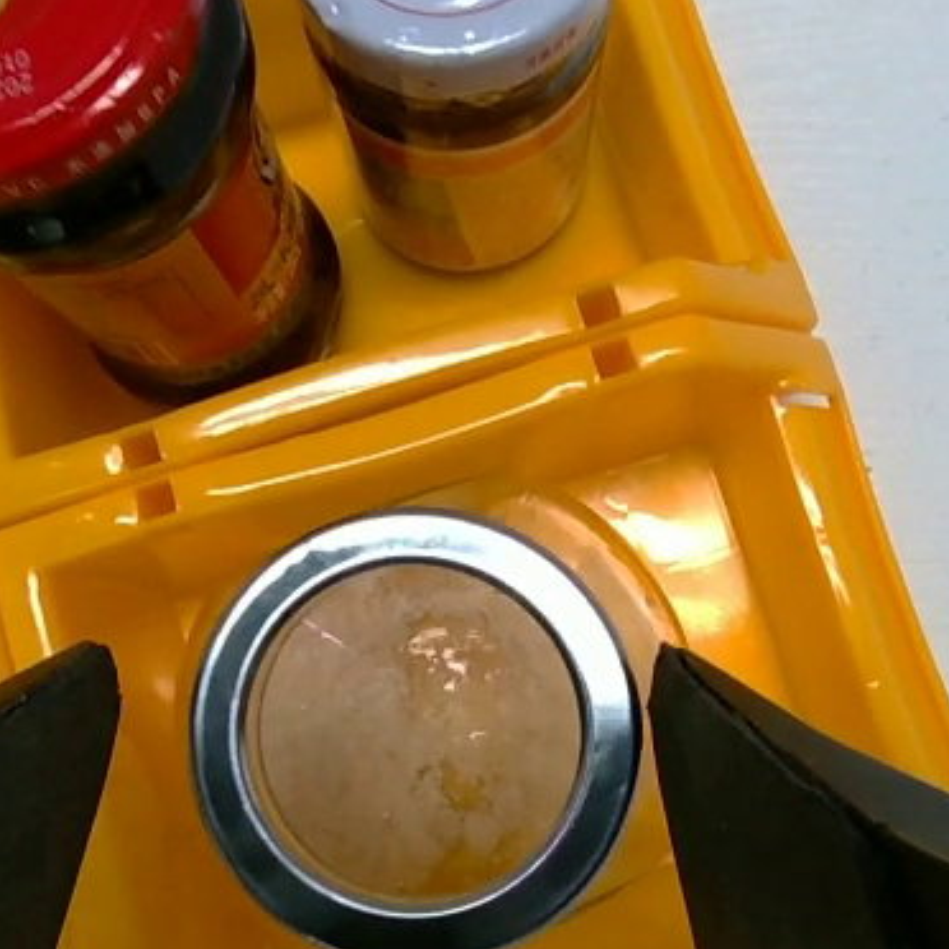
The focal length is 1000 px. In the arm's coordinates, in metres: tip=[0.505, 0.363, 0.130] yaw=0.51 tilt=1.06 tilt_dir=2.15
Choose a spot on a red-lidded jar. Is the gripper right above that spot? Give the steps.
Red-lidded jar: pixel (42, 93)
Going straight down, the gripper lands at: (384, 673)
Error right in the image ~ -0.041 m
Error up in the image ~ 0.074 m
Image right, in the arm's axes = (cos(yaw), sin(yaw)) = (cos(0.51), sin(0.51)) = (0.873, 0.488)
Image up, in the arm's axes = (-sin(yaw), cos(yaw)) = (-0.488, 0.873)
Move = error right * image right + error up * image up = -0.041 * (0.873, 0.488) + 0.074 * (-0.488, 0.873) = (-0.072, 0.045) m
Target = tip + move = (0.505, 0.363) + (-0.072, 0.045) = (0.433, 0.408) m
Distance to move = sqrt((-0.072)**2 + 0.045**2) = 0.085 m
Lined up (within 0.02 m)? 0.085 >= 0.02, so no
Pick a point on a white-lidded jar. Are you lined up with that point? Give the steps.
White-lidded jar: pixel (460, 42)
Going straight down, the gripper lands at: (384, 673)
Error right in the image ~ 0.011 m
Error up in the image ~ 0.107 m
Image right, in the arm's axes = (cos(yaw), sin(yaw)) = (cos(0.51), sin(0.51)) = (0.873, 0.488)
Image up, in the arm's axes = (-sin(yaw), cos(yaw)) = (-0.488, 0.873)
Move = error right * image right + error up * image up = 0.011 * (0.873, 0.488) + 0.107 * (-0.488, 0.873) = (-0.043, 0.099) m
Target = tip + move = (0.505, 0.363) + (-0.043, 0.099) = (0.462, 0.462) m
Distance to move = sqrt((-0.043)**2 + 0.099**2) = 0.108 m
Lined up (within 0.02 m)? 0.108 >= 0.02, so no
